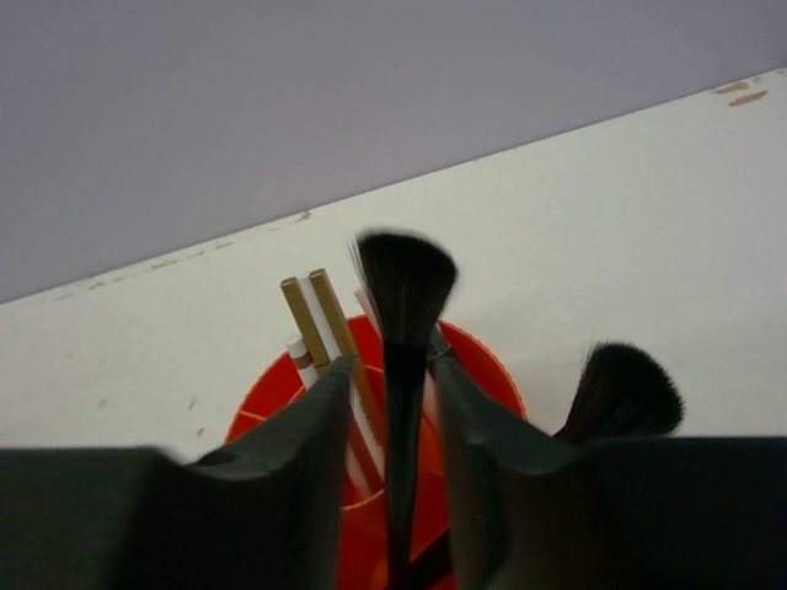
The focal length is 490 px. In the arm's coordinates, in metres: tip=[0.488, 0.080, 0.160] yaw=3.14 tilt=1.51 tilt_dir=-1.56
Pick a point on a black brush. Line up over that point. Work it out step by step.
Black brush: pixel (403, 289)
Where the gripper would land: (476, 512)
Gap right in the image: about 0.012 m (as if seen from straight overhead; perspective puts the point's pixel left of the landing spot)
Gap up in the image: about 0.006 m
Image right, in the arm's axes = (cos(yaw), sin(yaw)) = (cos(3.14), sin(3.14)) = (-1.000, 0.002)
Image up, in the arm's axes = (-sin(yaw), cos(yaw)) = (-0.002, -1.000)
Move = gap right * image right + gap up * image up = 0.012 * (-1.000, 0.002) + 0.006 * (-0.002, -1.000) = (-0.012, -0.006) m
New position = tip + move = (0.488, 0.080) + (-0.012, -0.006) = (0.476, 0.074) m
Distance to move = sqrt((-0.012)^2 + (-0.006)^2) = 0.013 m
Lined up before moving (within 0.02 m)? 0.013 < 0.02, so yes
